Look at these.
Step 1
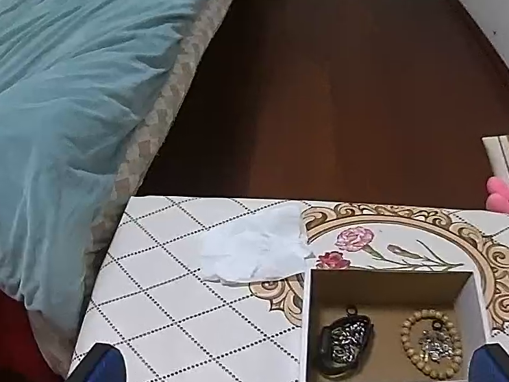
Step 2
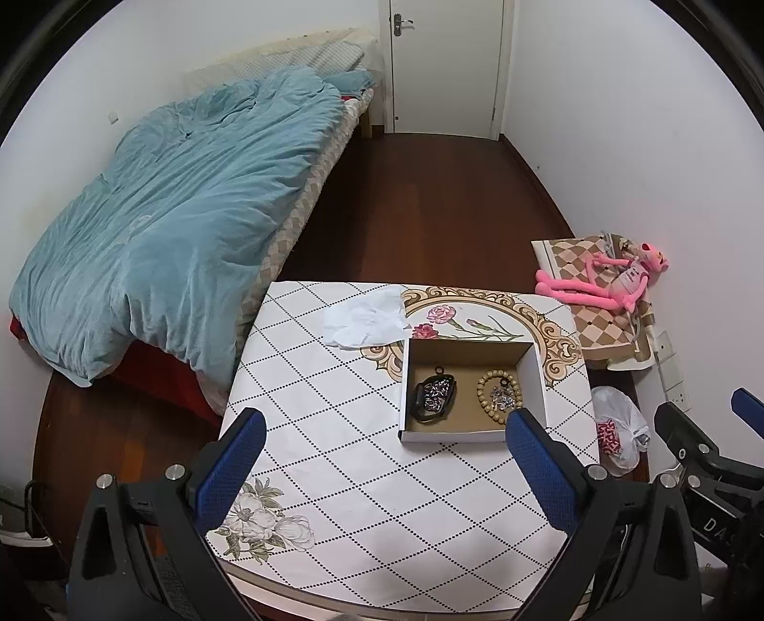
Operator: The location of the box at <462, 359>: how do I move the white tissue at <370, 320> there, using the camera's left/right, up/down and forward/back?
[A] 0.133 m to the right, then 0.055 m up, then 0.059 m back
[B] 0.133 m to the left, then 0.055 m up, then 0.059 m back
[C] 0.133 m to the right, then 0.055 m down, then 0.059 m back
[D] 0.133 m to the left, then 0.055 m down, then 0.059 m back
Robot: [C] 0.133 m to the right, then 0.055 m down, then 0.059 m back
